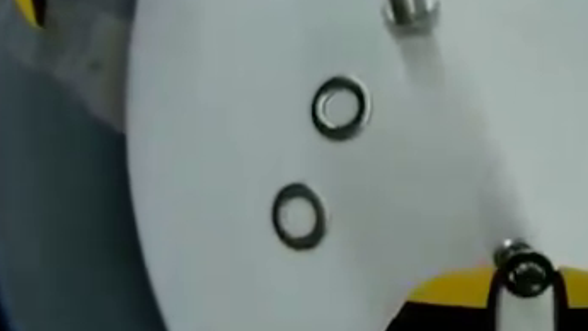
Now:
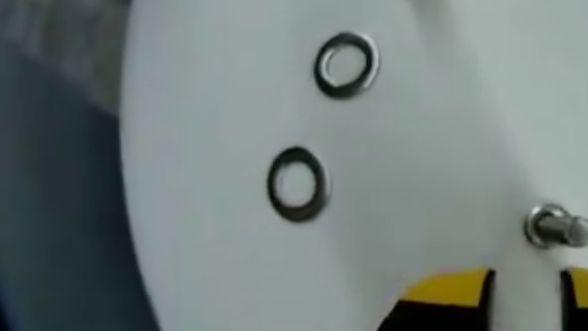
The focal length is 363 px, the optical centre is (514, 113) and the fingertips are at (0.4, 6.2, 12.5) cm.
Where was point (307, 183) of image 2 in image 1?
[309, 216]
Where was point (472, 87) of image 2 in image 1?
[458, 132]
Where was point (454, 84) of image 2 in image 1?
[441, 129]
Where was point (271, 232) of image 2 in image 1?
[276, 260]
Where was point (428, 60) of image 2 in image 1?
[419, 103]
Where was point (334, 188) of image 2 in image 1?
[333, 220]
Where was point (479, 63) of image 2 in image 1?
[465, 110]
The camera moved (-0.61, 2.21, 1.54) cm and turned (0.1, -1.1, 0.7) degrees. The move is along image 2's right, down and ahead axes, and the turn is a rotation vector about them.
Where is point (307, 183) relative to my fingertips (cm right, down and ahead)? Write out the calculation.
Match in image 1: (309, 216)
Lens distortion: too large to triangulate
Depth by eye ≈ 14.5 cm
Right of the camera ≈ -9.5 cm
Down from the camera ≈ 3.2 cm
Offset = (right, down, depth) − fingertips = (-9.5, 3.2, 14.5) − (0.4, 6.2, 12.5) = (-9.9, -3.0, 2.0) cm
Between the fingers? no
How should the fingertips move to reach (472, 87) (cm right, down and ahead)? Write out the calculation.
Match in image 1: (458, 132)
Lens distortion: small
With the camera's turn undone = (458, 132) rotated by (-0.1, 1.1, -0.7) degrees = (465, 133)
Parallax in y = 133 − 87 = 46 px
Pixels from centre = 133 − 113 = 20 px
Depth = (focal length × move down − pixels from centre × move ahead) / parallax = (363 × 2.21 − 20 × 1.54) / 46 = (802.23 − 30.8) / 46 = 771.43 / 46 = 16.8 cm
Right of the camera = (x − centre x) × depth / focal length = (472 − 514) × 16.8 / 363 = -1.9 cm
Down from the camera = (y − centre y) × depth / focal length = (87 − 113) × 16.8 / 363 = -1.2 cm
Offset = (right, down, depth) − fingertips = (-1.9, -1.2, 16.8) − (0.4, 6.2, 12.5) = (-2.3, -7.4, 4.3) cm
Between the fingers? no
